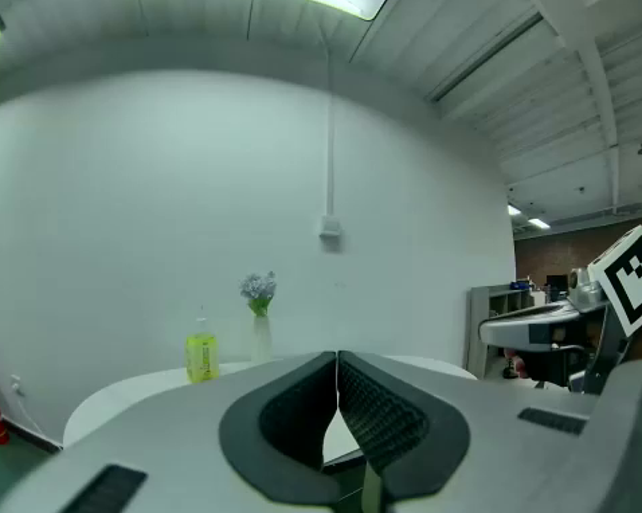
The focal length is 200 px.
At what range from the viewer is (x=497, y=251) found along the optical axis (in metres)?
1.404

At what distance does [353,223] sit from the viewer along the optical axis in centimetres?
99.5

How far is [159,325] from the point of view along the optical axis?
688mm

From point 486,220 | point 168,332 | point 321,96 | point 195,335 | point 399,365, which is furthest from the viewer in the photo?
point 486,220

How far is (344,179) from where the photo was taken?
3.297 feet

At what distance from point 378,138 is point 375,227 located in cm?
58.0

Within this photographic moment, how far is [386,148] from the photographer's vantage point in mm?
1118

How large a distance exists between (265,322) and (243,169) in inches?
26.25

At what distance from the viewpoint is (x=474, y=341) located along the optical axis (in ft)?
3.646

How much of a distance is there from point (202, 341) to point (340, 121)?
1248mm

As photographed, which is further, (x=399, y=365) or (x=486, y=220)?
(x=486, y=220)

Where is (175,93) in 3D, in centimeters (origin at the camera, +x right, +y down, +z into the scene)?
(-78.6, -85.4, 77.0)

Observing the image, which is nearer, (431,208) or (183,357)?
(183,357)

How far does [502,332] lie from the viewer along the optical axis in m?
0.155

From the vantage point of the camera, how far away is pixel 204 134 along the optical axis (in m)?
0.812

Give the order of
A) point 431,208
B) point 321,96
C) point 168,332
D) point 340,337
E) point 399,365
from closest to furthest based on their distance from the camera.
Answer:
1. point 399,365
2. point 168,332
3. point 340,337
4. point 321,96
5. point 431,208

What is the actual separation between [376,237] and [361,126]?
0.687m

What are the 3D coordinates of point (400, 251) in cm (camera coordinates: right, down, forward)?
(43.9, -2.5, 106.5)

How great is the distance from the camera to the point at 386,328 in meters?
0.989

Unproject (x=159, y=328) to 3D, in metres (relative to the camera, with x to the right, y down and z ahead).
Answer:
(-0.658, 0.292, 0.687)

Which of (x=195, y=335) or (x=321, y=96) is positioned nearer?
(x=195, y=335)

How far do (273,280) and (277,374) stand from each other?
1.807 ft

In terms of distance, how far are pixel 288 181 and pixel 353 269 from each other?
0.520 m
